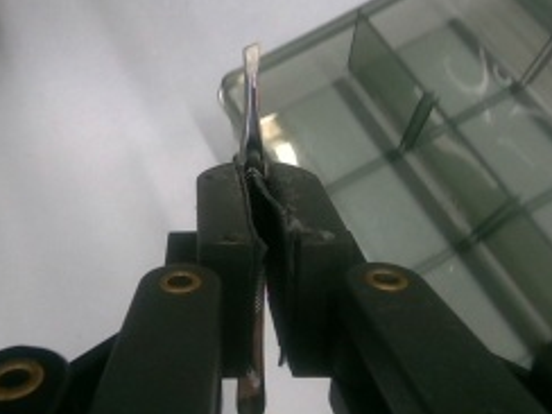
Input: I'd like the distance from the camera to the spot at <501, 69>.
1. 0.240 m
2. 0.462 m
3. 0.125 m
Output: 1
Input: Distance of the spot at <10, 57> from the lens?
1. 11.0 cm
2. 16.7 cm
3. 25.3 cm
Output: 3
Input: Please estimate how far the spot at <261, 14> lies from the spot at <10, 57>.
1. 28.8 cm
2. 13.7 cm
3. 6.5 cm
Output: 2
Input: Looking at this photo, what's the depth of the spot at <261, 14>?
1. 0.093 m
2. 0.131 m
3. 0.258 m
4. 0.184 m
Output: 3
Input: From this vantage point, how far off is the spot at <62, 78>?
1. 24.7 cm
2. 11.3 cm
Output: 1
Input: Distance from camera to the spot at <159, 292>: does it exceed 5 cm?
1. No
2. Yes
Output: 2
